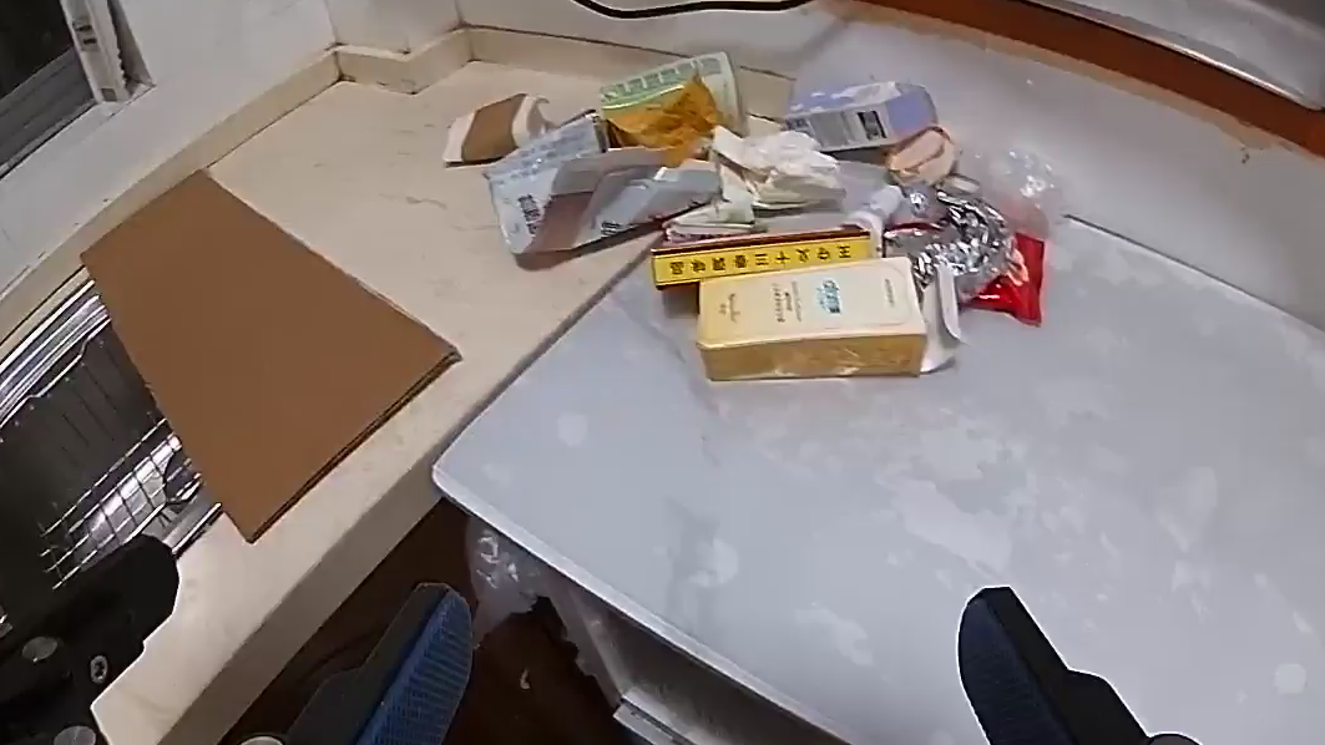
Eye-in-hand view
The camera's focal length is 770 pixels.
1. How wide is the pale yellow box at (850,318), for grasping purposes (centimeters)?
It measures about 6.5 centimeters.
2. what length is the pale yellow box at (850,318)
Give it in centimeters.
I'd put the pale yellow box at (850,318) at 13.0 centimeters.
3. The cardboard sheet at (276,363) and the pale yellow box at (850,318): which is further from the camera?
It's the cardboard sheet.
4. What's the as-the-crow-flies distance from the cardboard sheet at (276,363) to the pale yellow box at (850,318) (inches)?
Close to 15.9 inches.
